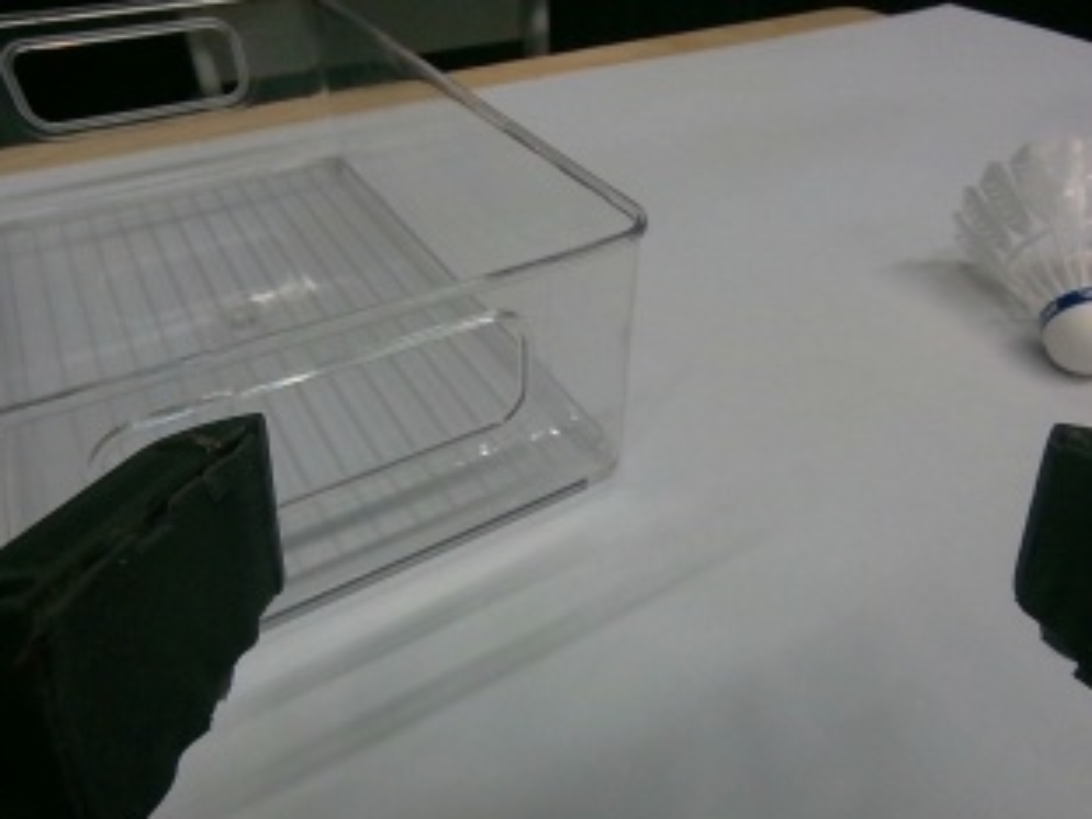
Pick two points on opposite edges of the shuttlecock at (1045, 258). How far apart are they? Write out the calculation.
Physical size ~ 7.4 cm
Endpoints: (1040, 345), (1054, 139)
Size in the image = sqrt((1054 - 1040)**2 + (345 - 139)**2) = 206 px
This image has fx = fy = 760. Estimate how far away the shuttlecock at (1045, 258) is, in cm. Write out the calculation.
Depth = focal length * physical size / size in the image = 760 * 7.4 / 206 = 27.3 cm
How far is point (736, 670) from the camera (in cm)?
17.3
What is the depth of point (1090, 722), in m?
0.17
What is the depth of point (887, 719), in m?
0.17
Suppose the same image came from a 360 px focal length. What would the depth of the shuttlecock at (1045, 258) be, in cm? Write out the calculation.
Depth = focal length * physical size / size in the image = 360 * 7.4 / 206 = 12.9 cm
